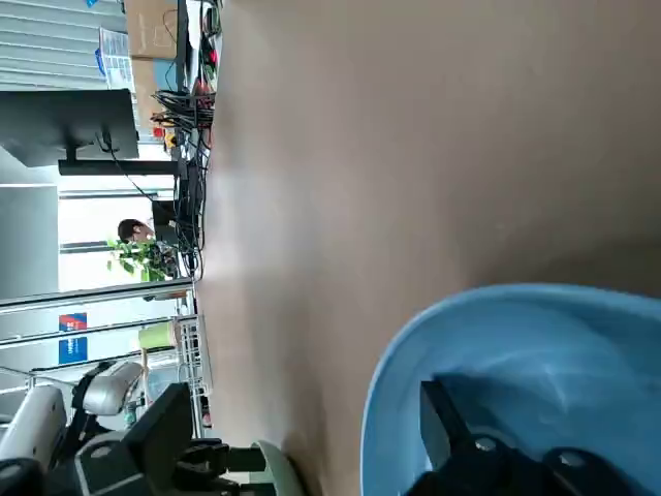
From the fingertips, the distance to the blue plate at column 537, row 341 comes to 0.085 meters.
